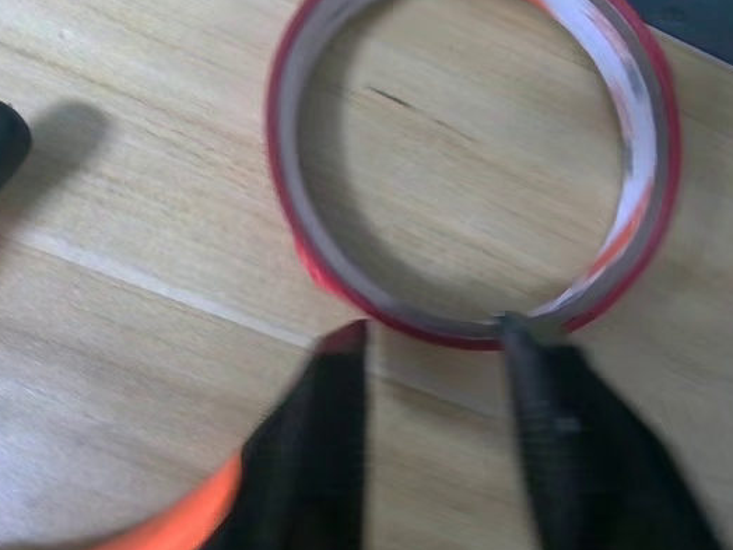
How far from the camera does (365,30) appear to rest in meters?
0.128

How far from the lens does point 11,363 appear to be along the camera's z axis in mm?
115

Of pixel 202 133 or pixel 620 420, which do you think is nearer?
pixel 620 420

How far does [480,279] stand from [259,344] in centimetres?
5.3

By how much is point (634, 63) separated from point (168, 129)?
10.9 centimetres

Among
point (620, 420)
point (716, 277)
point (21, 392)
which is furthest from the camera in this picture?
point (716, 277)

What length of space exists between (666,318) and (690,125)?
0.051 metres

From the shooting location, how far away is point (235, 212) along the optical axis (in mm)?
125

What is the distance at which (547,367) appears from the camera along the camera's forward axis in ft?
0.271

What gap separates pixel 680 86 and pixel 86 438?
0.541ft

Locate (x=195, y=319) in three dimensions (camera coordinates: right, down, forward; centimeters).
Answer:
(-3.8, 1.0, 12.2)

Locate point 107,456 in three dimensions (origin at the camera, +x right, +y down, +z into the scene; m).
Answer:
(-0.055, 0.038, 0.117)

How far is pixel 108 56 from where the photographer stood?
4.89 inches

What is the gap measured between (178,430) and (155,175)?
0.056 meters

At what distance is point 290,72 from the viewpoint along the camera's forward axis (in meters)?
0.120

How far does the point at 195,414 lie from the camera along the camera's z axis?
4.75 inches

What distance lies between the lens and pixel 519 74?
0.445 ft

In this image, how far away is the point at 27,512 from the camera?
113 millimetres

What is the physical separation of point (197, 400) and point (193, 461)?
0.043ft

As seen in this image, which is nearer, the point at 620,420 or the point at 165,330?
the point at 620,420

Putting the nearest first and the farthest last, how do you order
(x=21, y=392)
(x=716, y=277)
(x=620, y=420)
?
(x=620, y=420) < (x=21, y=392) < (x=716, y=277)

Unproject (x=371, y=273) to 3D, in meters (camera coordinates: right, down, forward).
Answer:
(0.001, 0.000, 0.127)

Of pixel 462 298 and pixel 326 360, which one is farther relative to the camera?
pixel 462 298
